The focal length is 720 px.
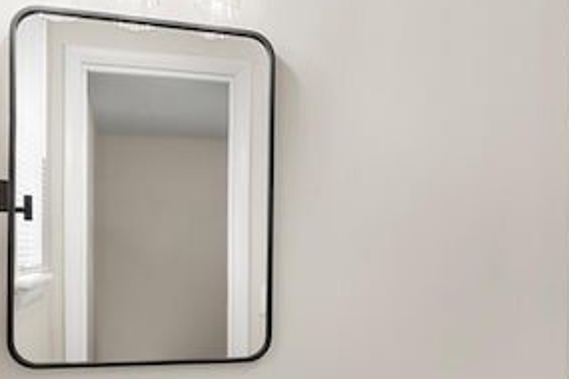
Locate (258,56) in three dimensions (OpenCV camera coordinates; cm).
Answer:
(-6, -32, 176)

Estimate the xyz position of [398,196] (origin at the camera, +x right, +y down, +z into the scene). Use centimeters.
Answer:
(29, 2, 183)

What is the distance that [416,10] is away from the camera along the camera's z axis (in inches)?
74.0

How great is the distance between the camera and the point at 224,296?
171 centimetres

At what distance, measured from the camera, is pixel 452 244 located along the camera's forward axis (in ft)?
6.06

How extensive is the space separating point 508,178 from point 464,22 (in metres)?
0.43

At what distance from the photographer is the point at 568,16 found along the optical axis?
199cm

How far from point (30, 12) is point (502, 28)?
3.86 feet

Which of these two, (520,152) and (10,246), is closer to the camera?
(10,246)

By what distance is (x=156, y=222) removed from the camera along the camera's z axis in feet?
5.56

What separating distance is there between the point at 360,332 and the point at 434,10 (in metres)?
0.86

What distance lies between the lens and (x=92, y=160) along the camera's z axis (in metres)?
1.67

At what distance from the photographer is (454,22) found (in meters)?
1.90

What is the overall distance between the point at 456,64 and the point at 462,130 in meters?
0.17

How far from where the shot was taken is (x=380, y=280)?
1.80 m

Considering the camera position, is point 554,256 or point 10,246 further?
point 554,256

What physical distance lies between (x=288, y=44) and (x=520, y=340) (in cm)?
99

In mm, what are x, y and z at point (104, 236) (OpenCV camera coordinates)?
(-408, 110, 1672)

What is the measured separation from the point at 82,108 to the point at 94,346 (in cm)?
54

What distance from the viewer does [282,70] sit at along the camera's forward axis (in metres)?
1.79
